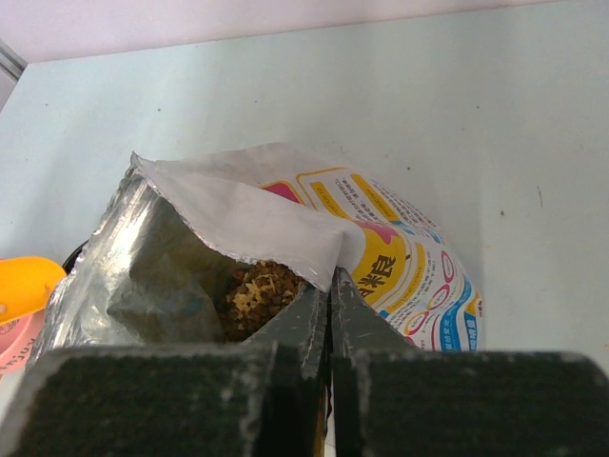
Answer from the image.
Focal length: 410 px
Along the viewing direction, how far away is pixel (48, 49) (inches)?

Roughly 30.7 in from the viewpoint.

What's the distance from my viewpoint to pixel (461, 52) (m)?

Depth: 0.553 m.

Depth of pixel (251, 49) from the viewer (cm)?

That's 66.9 cm.

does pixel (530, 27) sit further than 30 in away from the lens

No

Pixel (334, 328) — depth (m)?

Estimated at 0.094 m.

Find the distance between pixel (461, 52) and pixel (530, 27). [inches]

Close to 4.0 in.

